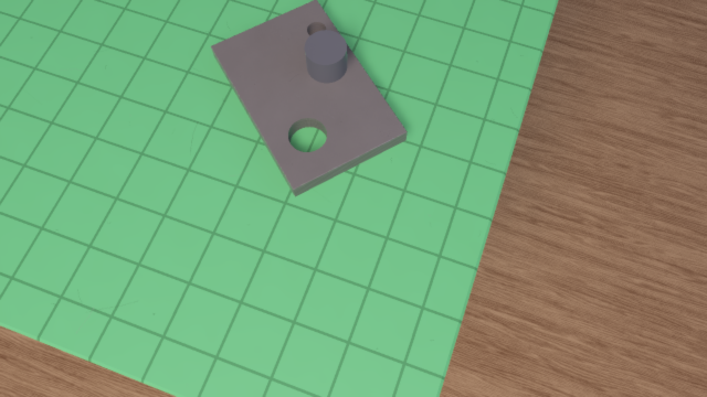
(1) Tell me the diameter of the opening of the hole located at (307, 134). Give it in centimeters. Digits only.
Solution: 3
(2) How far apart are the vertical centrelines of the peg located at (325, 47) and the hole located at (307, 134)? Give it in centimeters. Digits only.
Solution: 6
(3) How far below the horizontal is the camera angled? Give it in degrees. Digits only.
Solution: 67
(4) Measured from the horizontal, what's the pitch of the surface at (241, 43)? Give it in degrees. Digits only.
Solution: 0
